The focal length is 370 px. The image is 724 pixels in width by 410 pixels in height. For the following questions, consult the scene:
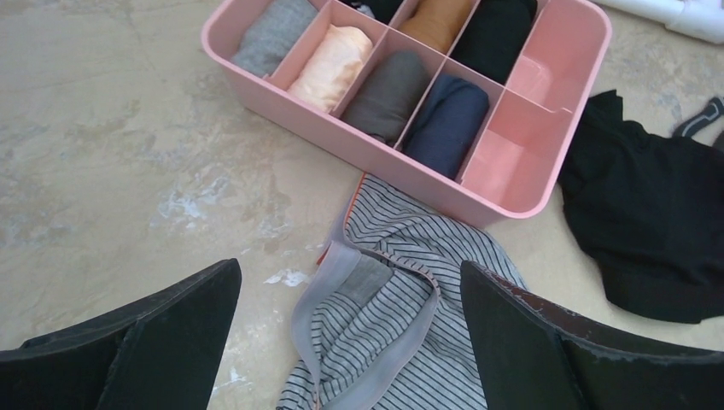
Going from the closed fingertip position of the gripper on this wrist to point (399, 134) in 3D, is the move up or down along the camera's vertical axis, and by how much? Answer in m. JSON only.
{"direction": "up", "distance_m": 0.087}

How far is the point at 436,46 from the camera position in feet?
1.136

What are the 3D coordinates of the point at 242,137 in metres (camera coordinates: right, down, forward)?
(-0.122, -0.069, 0.363)

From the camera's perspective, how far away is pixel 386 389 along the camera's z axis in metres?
0.306

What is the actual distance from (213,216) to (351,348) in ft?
0.565

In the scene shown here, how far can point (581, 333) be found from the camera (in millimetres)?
76

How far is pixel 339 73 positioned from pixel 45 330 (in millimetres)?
325

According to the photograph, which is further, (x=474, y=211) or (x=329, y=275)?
(x=474, y=211)

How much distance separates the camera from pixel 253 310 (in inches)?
12.58

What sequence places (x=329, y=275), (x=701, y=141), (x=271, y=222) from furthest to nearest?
(x=701, y=141) → (x=271, y=222) → (x=329, y=275)

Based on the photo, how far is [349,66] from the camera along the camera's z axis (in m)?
0.331

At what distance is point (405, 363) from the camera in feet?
0.988

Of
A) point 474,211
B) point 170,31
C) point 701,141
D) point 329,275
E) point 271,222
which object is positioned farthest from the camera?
point 701,141

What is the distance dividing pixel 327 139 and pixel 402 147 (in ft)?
0.233

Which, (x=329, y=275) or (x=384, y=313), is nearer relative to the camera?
(x=329, y=275)

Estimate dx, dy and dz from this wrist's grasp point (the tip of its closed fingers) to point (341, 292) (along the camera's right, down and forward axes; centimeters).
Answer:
(-1.3, 4.5, 15.2)

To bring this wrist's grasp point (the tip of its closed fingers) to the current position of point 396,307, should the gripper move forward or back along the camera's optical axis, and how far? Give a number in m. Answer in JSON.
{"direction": "forward", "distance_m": 0.160}

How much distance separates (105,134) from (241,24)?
16.9 cm

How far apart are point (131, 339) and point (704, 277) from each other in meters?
0.435

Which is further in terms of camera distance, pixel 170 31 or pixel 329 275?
pixel 170 31

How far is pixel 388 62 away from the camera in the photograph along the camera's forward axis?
0.334 meters

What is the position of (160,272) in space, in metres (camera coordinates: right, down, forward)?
(-0.181, 0.057, 0.320)

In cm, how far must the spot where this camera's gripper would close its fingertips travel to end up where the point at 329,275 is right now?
14.2

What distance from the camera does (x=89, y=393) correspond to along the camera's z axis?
6.8cm

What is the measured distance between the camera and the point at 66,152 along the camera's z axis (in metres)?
0.341

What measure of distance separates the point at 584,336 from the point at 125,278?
352 millimetres

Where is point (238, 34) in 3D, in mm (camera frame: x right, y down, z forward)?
(-114, -153, 326)
